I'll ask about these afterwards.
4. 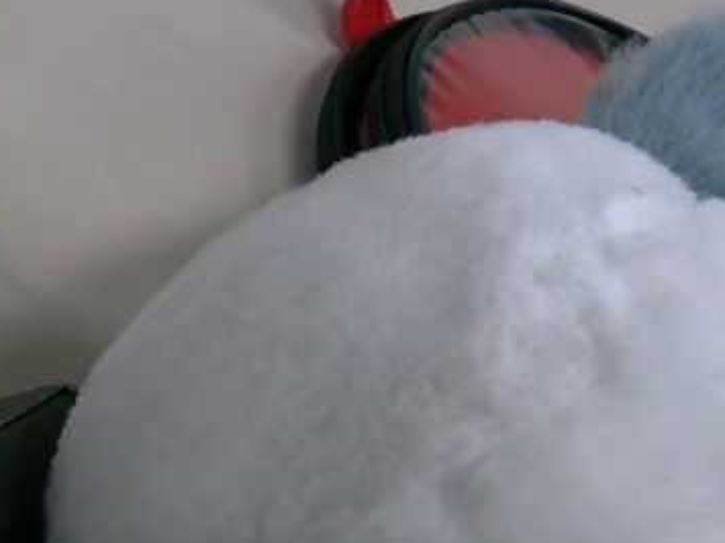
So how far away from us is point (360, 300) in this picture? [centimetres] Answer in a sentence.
Point (360, 300) is at a depth of 6.4 centimeters.
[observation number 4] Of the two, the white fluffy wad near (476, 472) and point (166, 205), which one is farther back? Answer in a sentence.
From the camera's viewpoint, the farther of the white fluffy wad near (476, 472) and point (166, 205) is point (166, 205).
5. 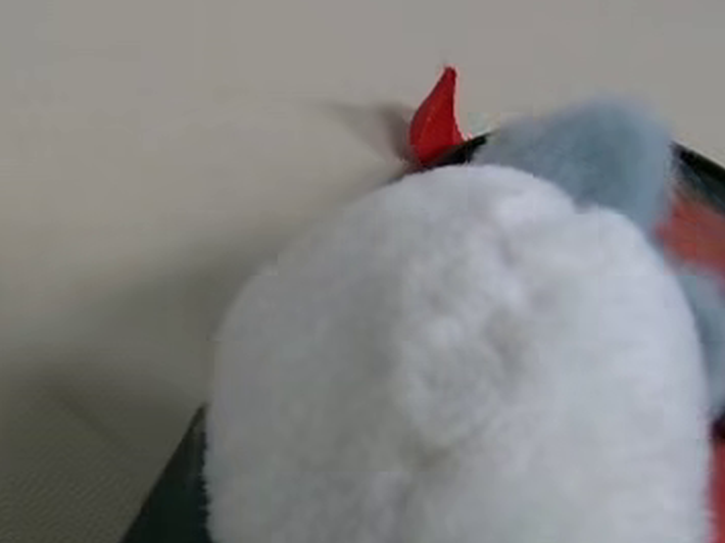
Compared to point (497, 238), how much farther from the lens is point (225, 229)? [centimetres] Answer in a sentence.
The difference in camera distance, point (225, 229) minus point (497, 238), is 8.6 centimeters.
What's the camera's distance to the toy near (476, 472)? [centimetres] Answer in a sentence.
The toy near (476, 472) has a depth from the camera of 5.7 centimeters.
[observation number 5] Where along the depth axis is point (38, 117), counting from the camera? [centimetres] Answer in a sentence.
The range from the camera to point (38, 117) is 14.4 centimeters.
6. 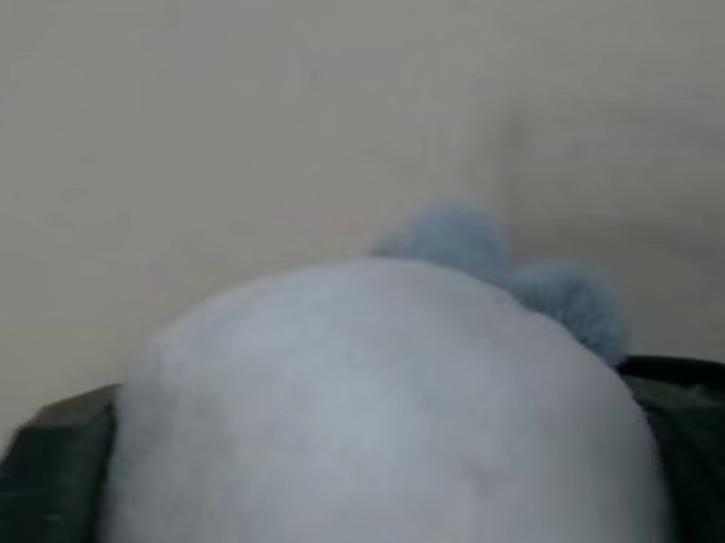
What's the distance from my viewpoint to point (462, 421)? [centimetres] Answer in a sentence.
Point (462, 421) lies at roughly 7.3 centimeters from the camera.
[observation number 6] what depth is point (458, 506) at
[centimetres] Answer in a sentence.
Point (458, 506) is at a depth of 6.6 centimeters.
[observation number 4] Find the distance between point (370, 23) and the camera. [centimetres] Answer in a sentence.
Point (370, 23) appears at a camera distance of 19.6 centimeters.
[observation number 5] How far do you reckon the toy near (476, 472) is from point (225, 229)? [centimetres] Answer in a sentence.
Taking depth into account, the toy near (476, 472) and point (225, 229) are 10.3 centimeters apart.
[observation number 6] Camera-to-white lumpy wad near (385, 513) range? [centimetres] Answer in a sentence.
In camera coordinates, the white lumpy wad near (385, 513) has a depth of 6.5 centimeters.
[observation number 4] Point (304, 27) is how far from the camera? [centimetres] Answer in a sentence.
Point (304, 27) lies at roughly 19.4 centimeters from the camera.
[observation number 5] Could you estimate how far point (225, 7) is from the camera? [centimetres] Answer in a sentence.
The range from the camera to point (225, 7) is 20.1 centimeters.
